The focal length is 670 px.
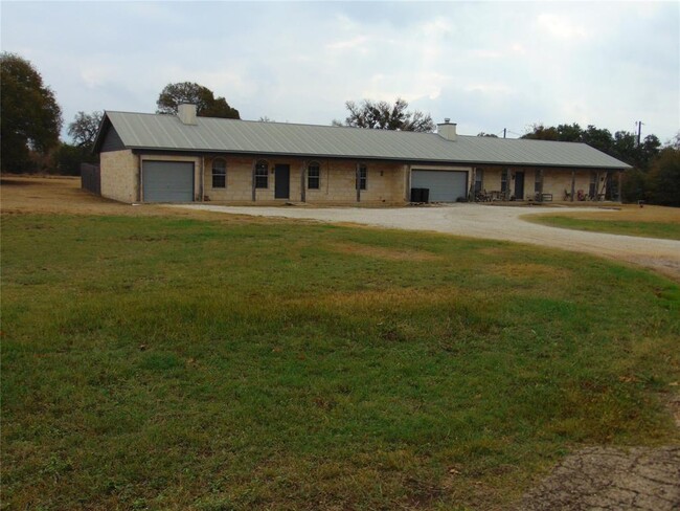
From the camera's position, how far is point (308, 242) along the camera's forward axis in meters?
14.2

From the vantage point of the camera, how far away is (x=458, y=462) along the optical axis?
462 centimetres

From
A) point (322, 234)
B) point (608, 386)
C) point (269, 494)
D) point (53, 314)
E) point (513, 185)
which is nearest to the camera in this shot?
point (269, 494)

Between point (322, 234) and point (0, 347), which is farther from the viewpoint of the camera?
point (322, 234)

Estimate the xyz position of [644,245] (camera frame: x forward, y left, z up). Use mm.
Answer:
(16656, -7627, 249)

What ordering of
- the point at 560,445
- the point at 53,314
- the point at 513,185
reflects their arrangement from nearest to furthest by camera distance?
the point at 560,445 → the point at 53,314 → the point at 513,185

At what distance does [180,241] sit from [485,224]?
1249 cm

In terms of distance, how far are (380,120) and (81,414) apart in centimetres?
7292

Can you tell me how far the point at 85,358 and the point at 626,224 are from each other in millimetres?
22601

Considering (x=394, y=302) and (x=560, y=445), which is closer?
(x=560, y=445)

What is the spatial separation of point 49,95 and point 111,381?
162ft

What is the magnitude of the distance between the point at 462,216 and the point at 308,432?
78.3 ft

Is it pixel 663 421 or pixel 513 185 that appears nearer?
pixel 663 421

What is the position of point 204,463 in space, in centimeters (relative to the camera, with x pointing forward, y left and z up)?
(446, 91, -139)

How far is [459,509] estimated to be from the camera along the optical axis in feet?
13.1

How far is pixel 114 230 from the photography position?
1561 centimetres

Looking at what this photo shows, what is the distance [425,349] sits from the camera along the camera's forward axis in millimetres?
6902

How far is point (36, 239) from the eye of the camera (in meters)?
13.7

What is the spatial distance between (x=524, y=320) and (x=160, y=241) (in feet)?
27.9

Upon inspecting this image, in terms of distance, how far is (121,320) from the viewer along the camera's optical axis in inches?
280

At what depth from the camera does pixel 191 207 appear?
2775 centimetres

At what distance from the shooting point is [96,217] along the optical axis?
19438 millimetres

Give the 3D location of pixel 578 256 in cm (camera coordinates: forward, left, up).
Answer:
(1332, -476, -1)
